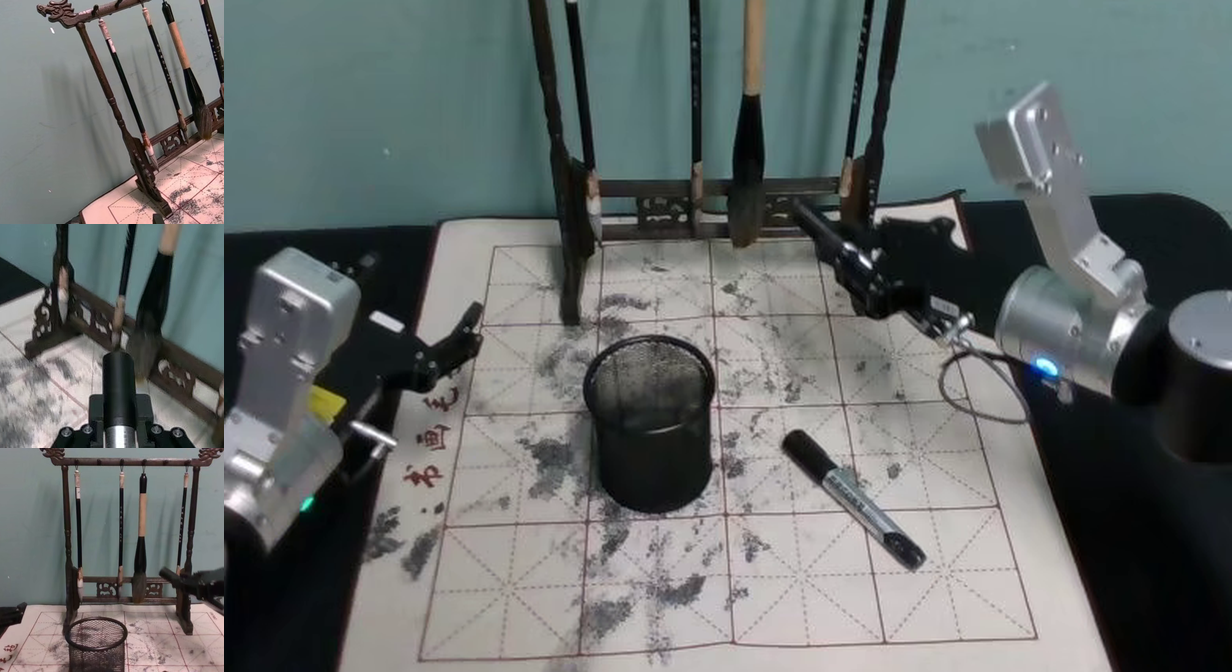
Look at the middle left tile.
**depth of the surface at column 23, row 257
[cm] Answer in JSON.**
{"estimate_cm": 58}

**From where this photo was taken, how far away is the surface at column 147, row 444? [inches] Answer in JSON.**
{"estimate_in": 6}

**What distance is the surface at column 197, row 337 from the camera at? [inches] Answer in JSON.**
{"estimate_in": 16}

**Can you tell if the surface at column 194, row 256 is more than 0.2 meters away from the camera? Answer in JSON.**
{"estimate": true}

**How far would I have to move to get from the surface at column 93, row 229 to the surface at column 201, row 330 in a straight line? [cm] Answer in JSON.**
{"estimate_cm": 21}

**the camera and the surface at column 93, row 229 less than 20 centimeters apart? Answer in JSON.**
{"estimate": false}

